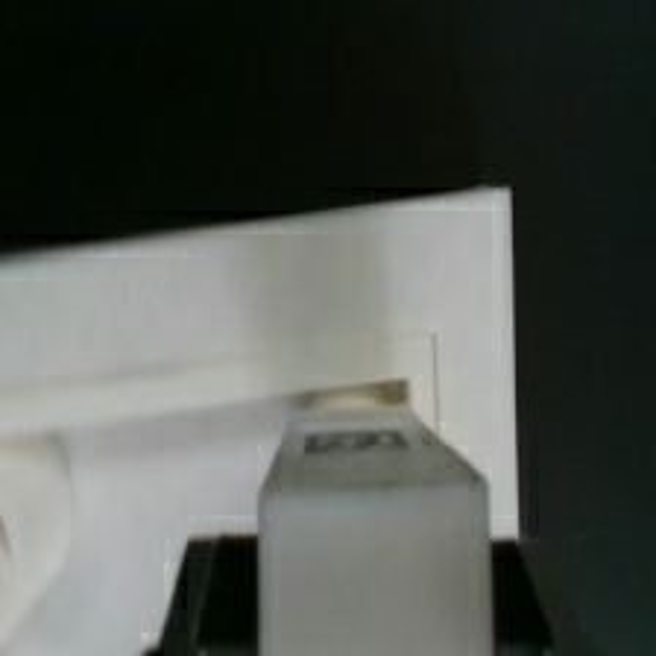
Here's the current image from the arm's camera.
1. Of the two, the spot at pixel [262, 311] and the spot at pixel [563, 314], which one is farther back?
spot at pixel [563, 314]
2. How much is the distance from the spot at pixel [86, 185] to the spot at pixel [68, 540]? (in mm) Digits only.
70
3. Estimate depth: the spot at pixel [68, 540]. (in mm) Digits only.
163
4. How far away does the spot at pixel [540, 162] sit from the point where this was shot? (in mm) Digits only.
146
5. distance from camera to the spot at pixel [103, 51]? (in mm) Digits only.
149
